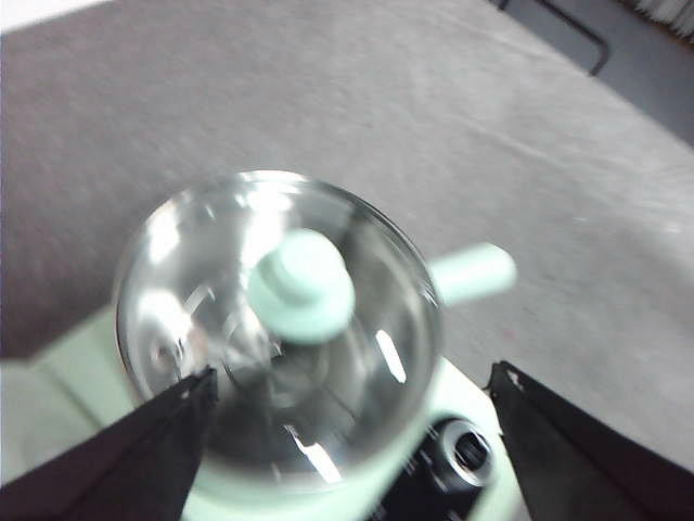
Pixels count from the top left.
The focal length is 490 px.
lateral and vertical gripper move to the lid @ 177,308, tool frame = 8.6 centimeters to the left and 3.3 centimeters down
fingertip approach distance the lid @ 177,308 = 10.7 centimeters
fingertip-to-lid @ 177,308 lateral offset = 8.6 centimeters to the left
